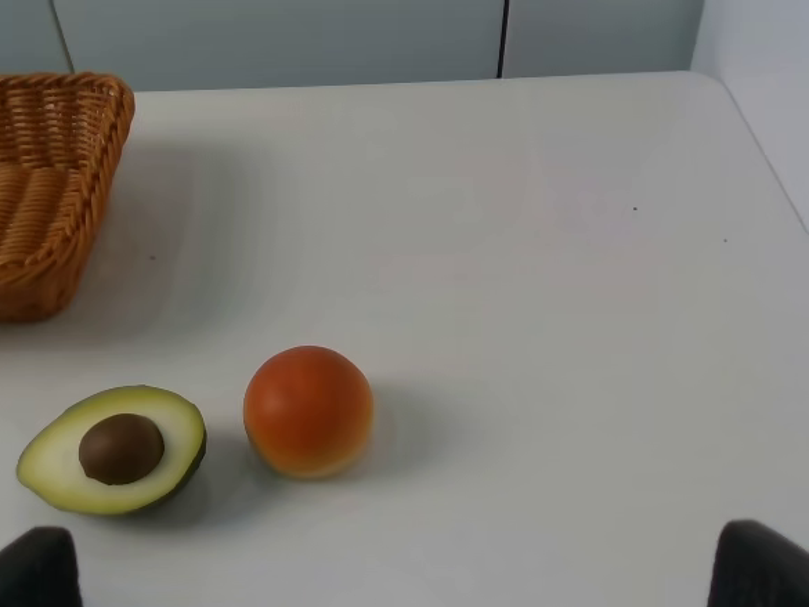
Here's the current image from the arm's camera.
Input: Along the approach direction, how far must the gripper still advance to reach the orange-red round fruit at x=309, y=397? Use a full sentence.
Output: The forward offset of the orange-red round fruit at x=309, y=397 from the gripper's fingertips along the tool axis is 25.6cm.
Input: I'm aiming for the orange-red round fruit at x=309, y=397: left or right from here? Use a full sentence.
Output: For alignment with the orange-red round fruit at x=309, y=397, the direction of travel is left.
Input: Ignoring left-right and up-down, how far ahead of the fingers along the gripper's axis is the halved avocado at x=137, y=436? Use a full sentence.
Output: In the gripper's forward direction, the gap from the tips to the halved avocado at x=137, y=436 measures 24.6cm.
